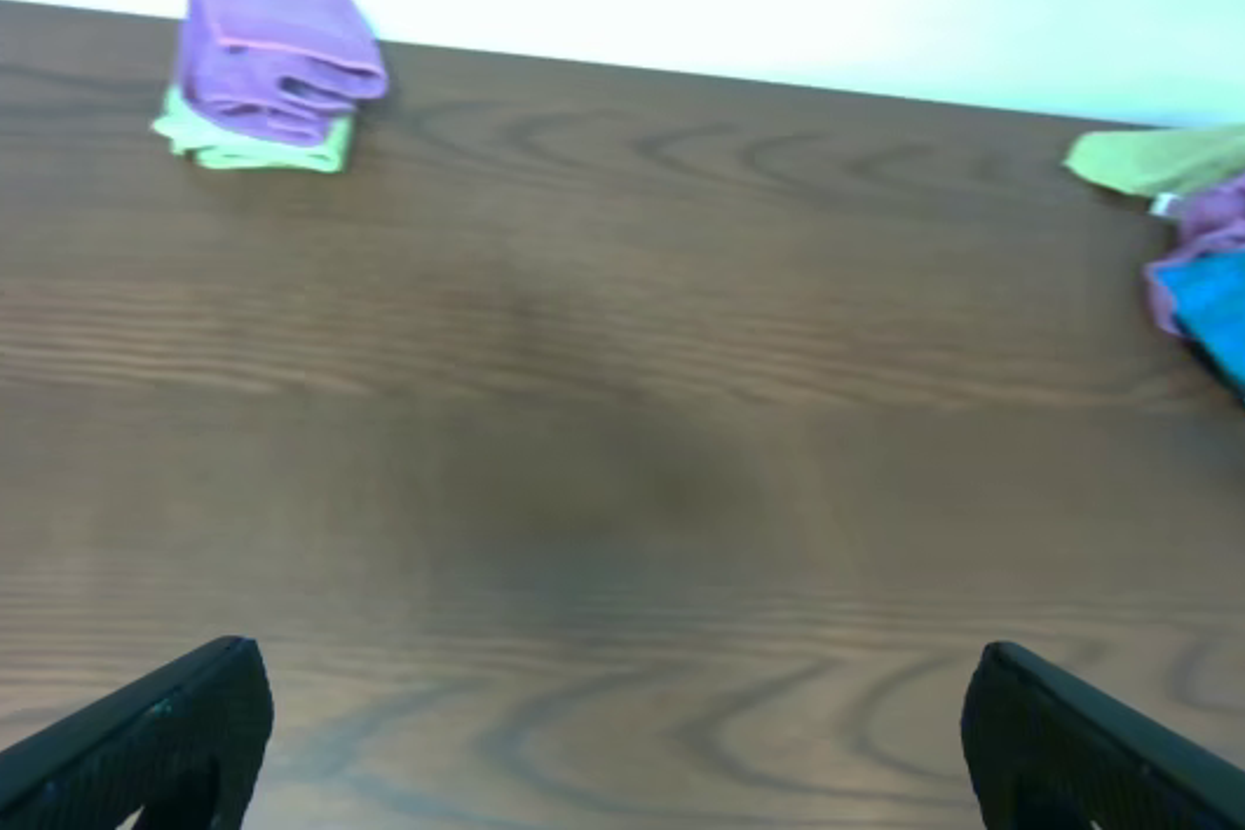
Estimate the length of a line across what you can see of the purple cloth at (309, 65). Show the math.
Actual span ~ 14.0 cm
Endpoints: (179, 65), (383, 65)
Span in the image = 383 - 179 = 204 px
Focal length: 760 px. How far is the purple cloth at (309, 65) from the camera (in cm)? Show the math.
Depth = focal length * actual span / span in the image = 760 * 14.0 / 204 = 52.2 cm
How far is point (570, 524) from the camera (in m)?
0.477
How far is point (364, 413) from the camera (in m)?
0.487
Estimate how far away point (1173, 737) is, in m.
0.069
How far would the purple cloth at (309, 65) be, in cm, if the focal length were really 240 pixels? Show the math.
Depth = focal length * actual span / span in the image = 240 * 14.0 / 204 = 16.5 cm
